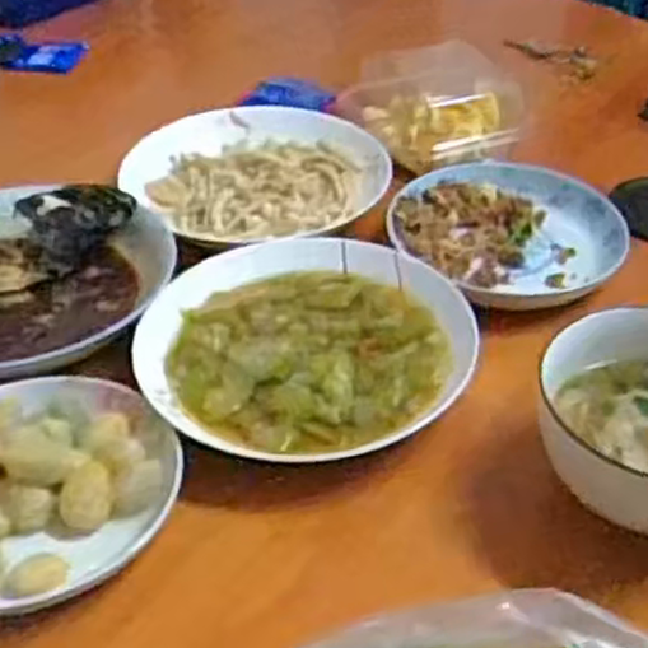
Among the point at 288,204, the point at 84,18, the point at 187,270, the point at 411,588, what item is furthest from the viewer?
the point at 84,18

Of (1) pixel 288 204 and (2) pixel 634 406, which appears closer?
(2) pixel 634 406

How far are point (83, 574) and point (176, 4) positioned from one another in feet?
3.085

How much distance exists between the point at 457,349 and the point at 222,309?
0.525ft

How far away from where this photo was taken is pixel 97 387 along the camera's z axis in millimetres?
608

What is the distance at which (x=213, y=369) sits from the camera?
617mm

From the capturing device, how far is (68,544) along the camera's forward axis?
523mm

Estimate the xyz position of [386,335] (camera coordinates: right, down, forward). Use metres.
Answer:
(0.041, 0.007, 0.645)

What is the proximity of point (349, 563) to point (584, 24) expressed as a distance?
0.742 meters

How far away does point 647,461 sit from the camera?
0.518 metres

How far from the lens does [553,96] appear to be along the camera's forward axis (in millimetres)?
1084

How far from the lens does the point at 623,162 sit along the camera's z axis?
96.9 centimetres

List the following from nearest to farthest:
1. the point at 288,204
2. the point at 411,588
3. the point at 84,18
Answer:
the point at 411,588 → the point at 288,204 → the point at 84,18

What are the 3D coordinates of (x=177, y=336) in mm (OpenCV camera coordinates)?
(-91, 7, 640)

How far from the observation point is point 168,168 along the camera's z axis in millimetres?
811

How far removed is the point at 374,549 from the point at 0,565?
0.186 meters

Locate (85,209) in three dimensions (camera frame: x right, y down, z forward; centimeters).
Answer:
(-16.5, -8.1, 71.3)

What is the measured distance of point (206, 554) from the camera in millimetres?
555

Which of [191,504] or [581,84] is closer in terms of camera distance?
[191,504]

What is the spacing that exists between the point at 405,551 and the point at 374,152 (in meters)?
0.381

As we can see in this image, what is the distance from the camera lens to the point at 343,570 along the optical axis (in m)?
0.541

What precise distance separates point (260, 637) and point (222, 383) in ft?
0.502
